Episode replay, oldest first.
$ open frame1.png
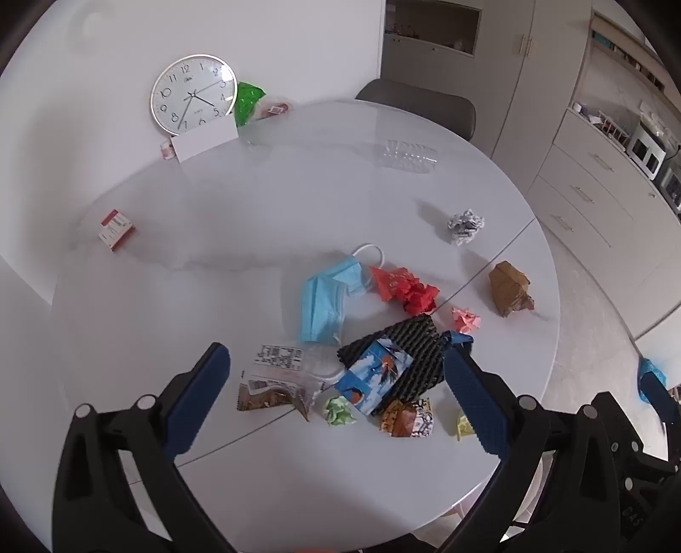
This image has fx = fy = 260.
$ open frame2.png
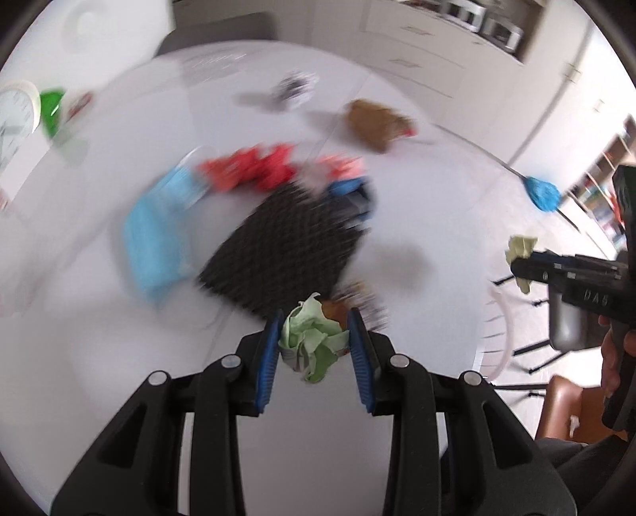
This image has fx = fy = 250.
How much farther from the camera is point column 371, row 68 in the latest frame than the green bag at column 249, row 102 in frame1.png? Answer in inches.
30.7 in

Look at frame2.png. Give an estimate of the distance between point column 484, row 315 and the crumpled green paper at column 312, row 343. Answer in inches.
8.4 in

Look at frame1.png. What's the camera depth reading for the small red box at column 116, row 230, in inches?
16.7 in

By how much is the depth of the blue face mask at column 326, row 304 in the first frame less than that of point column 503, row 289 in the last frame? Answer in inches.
29.3 in

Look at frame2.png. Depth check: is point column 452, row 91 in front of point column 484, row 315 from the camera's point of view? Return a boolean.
false

